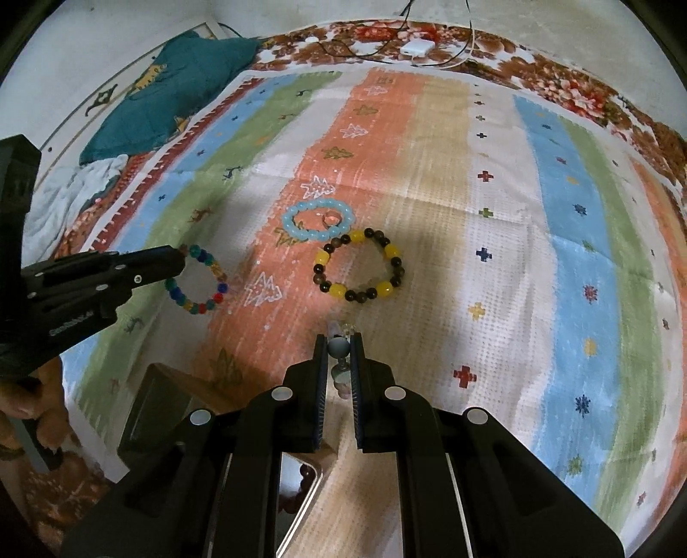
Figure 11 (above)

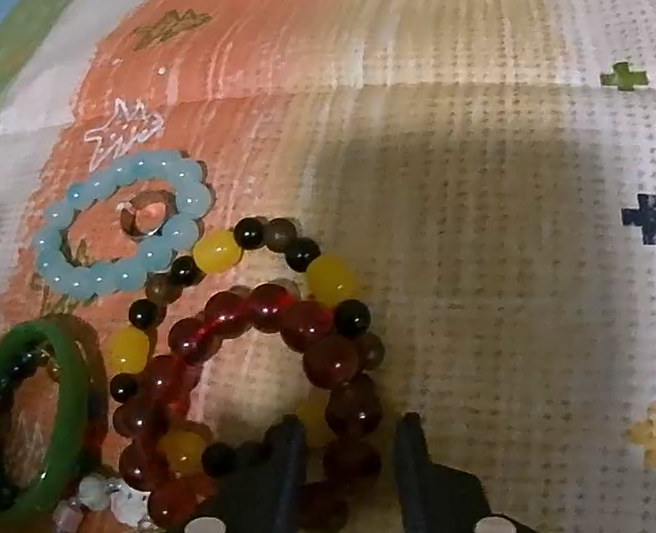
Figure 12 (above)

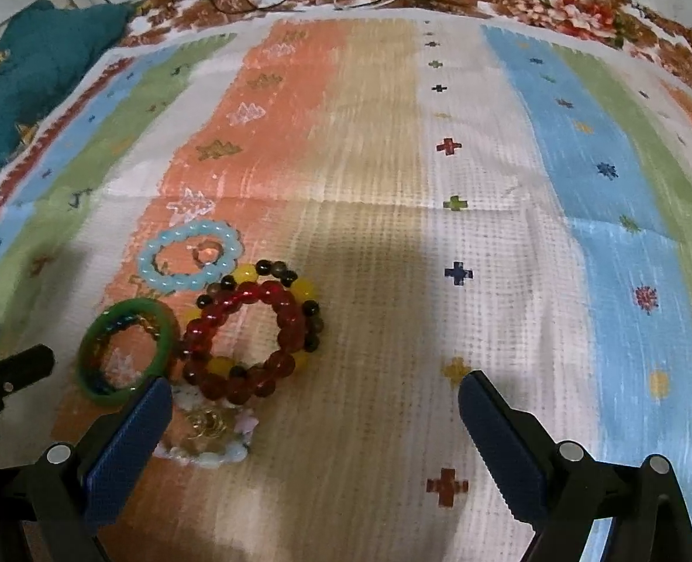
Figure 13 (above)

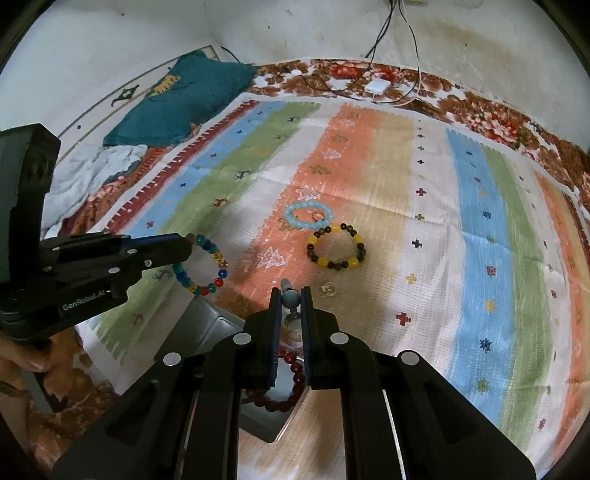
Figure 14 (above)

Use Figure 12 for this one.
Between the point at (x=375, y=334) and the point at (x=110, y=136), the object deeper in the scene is the point at (x=110, y=136).
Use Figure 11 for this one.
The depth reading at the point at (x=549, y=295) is 0.195 m.
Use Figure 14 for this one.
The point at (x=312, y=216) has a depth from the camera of 0.353 m.
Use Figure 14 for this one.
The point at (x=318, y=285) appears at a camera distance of 0.284 m.
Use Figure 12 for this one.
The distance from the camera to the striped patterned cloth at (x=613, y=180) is 0.129 m.
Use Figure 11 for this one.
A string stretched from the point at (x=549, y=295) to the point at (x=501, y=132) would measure 0.283 m.
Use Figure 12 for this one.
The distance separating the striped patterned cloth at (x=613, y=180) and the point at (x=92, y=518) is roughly 0.180 m.
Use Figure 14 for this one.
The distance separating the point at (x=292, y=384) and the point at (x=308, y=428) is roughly 0.056 m.
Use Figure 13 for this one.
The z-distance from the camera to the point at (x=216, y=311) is 0.196 m.
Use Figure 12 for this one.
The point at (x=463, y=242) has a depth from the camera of 0.135 m.
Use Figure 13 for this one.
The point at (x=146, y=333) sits 0.195 m from the camera.
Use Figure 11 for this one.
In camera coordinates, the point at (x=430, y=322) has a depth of 0.208 m.
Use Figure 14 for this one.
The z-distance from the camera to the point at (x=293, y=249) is 0.319 m.
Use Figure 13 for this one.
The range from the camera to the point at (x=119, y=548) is 0.122 m.
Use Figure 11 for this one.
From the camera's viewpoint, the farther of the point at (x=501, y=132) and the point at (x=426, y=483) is the point at (x=501, y=132).
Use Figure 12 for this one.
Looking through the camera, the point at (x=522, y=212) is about 0.134 m away.
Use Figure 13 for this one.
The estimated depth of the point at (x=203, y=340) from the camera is 0.188 m.
